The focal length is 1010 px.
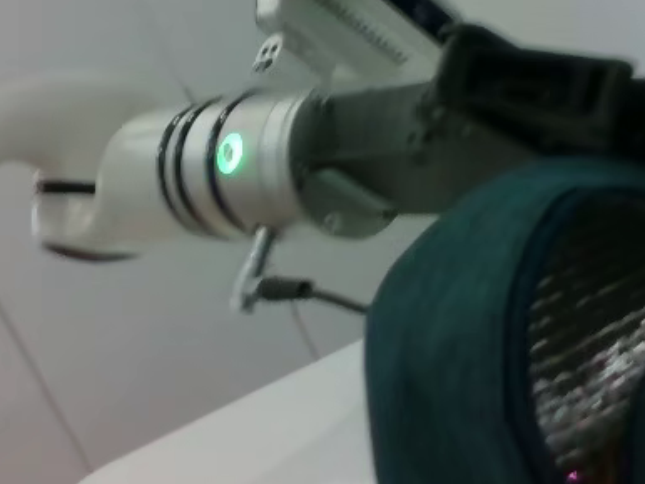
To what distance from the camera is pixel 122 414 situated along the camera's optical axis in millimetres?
1452

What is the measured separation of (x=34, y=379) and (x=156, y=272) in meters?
0.217

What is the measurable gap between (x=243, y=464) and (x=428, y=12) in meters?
0.306

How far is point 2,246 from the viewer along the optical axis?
1.366 metres

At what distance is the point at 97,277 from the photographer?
4.577 ft

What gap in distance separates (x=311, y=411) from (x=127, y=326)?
2.751ft

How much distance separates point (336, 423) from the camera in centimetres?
58.9

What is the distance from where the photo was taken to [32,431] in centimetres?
143.8

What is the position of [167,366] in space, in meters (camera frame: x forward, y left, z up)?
(1.442, 0.215, -0.173)

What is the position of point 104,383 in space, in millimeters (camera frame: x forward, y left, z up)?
(1435, 300, -194)

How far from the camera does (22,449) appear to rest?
1.443 metres

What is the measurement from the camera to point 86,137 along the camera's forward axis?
44.8 centimetres

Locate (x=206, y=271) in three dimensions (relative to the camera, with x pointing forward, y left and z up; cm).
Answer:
(141.3, 16.0, -4.0)

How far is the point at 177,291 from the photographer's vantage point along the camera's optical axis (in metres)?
1.415

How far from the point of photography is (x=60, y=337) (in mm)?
1409

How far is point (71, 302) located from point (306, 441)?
2.885ft
